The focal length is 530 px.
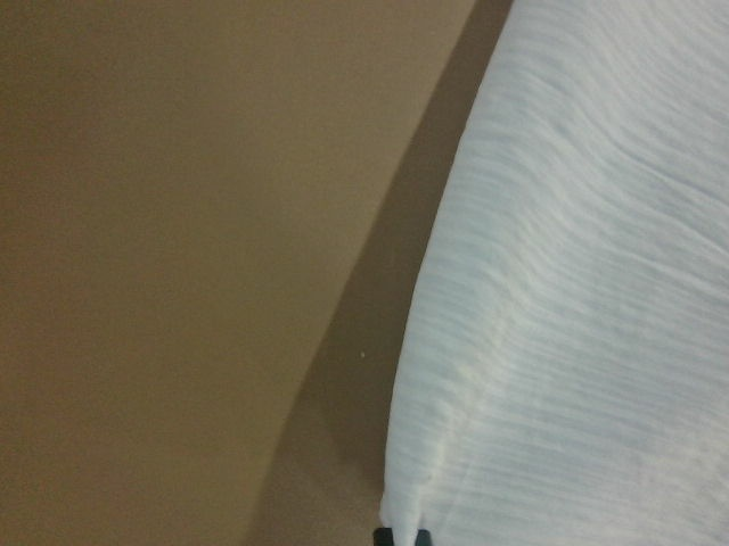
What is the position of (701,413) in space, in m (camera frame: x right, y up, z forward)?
(0.122, -0.050, 0.192)

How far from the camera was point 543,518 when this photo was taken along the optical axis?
0.612ft

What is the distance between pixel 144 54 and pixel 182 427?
4.63 inches

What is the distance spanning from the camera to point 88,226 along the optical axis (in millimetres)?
163

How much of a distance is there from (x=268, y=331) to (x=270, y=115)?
70 millimetres

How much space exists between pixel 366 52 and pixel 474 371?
11.0 centimetres

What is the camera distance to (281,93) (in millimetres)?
170

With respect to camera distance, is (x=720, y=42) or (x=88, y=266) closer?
(x=88, y=266)

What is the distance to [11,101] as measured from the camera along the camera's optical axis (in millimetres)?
159

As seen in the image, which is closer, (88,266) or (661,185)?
(88,266)

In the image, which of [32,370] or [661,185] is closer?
[32,370]

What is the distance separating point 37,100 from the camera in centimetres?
15.9

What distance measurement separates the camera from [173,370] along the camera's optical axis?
16.8 cm

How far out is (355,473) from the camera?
177 millimetres

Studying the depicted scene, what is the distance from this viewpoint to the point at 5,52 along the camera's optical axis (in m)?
0.16

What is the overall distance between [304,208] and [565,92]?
9.8cm

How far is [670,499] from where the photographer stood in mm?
192

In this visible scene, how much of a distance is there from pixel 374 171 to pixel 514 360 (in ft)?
0.26

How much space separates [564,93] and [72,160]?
16.1 cm

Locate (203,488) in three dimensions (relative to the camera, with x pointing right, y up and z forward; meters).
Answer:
(-0.052, -0.068, 0.170)

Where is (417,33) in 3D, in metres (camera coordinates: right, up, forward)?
(0.017, 0.081, 0.176)
